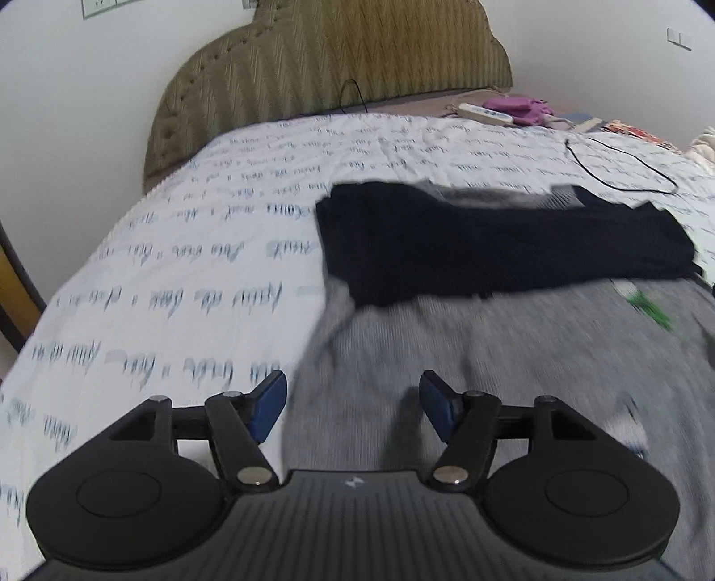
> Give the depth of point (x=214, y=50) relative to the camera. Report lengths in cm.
It's 62.9 centimeters away.
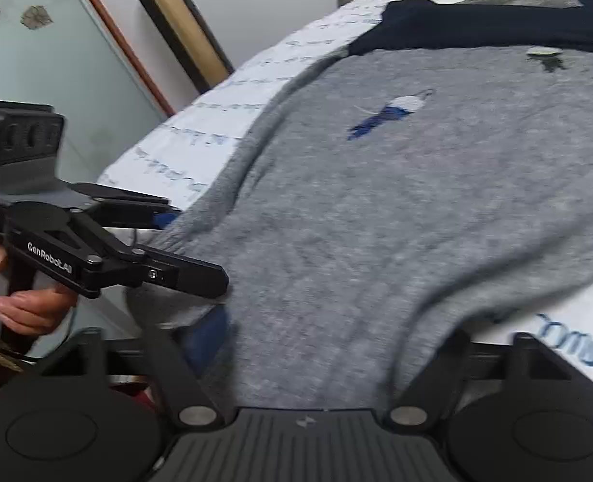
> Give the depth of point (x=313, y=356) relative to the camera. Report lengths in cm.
It's 15.2 centimeters away.
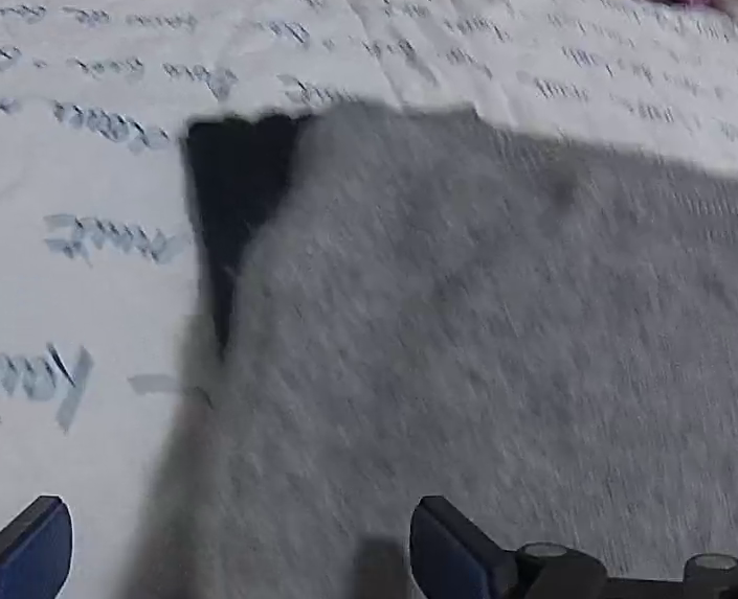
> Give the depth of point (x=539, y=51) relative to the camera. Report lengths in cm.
It's 47.7 centimeters away.
